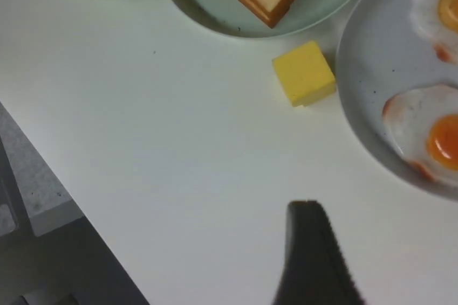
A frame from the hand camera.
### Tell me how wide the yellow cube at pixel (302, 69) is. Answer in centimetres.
3.6

